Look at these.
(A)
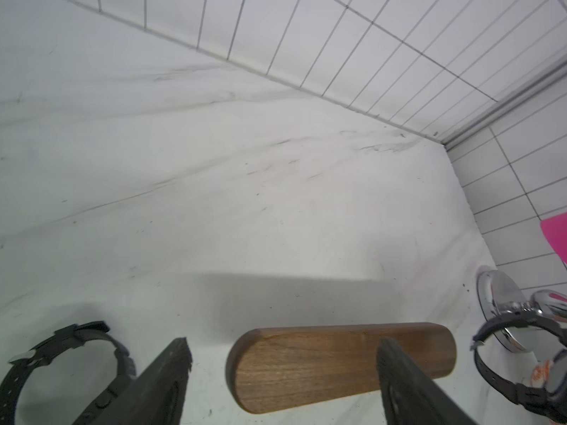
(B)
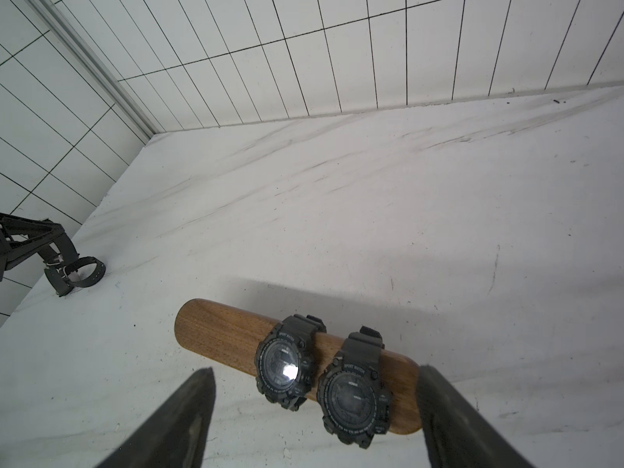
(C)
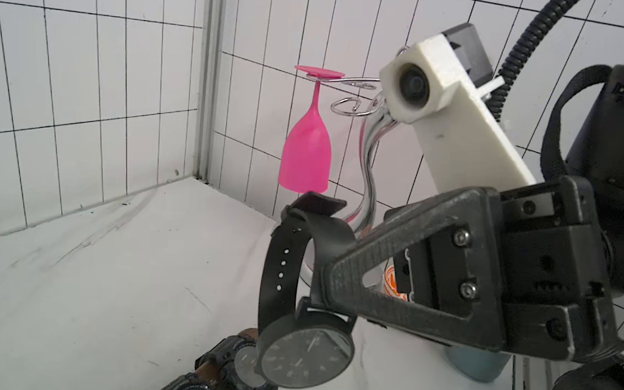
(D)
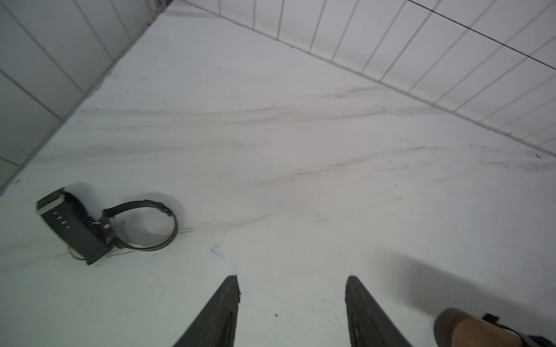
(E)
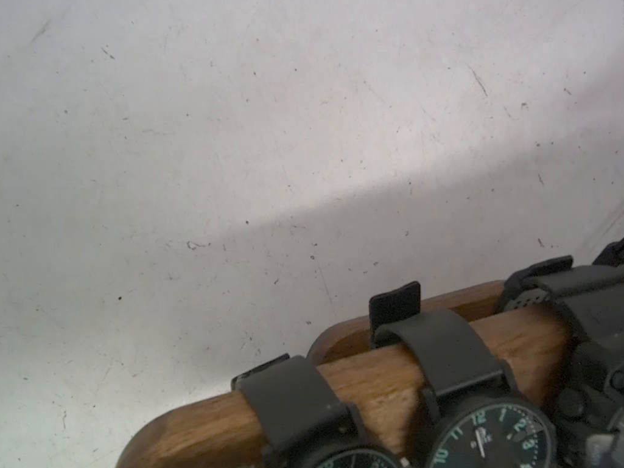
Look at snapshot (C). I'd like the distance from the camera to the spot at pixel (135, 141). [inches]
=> 28.5 inches
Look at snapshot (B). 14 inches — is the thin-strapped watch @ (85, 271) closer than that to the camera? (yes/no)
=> no
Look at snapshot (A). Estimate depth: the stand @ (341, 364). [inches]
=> 7.7 inches
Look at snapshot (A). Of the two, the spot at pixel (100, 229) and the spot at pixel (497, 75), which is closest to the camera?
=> the spot at pixel (100, 229)
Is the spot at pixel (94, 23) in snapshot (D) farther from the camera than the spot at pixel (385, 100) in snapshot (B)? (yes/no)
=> no
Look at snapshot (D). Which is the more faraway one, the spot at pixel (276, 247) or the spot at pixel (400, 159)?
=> the spot at pixel (400, 159)
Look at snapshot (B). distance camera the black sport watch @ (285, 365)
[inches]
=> 8.4 inches
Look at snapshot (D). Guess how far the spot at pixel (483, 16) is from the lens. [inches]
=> 13.4 inches
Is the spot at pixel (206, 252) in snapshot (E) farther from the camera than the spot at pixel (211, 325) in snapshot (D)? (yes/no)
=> yes
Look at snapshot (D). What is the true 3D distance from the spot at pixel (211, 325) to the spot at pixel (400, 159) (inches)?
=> 17.0 inches
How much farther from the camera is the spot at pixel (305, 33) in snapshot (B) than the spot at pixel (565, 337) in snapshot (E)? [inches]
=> 13.8 inches
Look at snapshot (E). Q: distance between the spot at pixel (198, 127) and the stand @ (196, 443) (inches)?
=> 5.3 inches
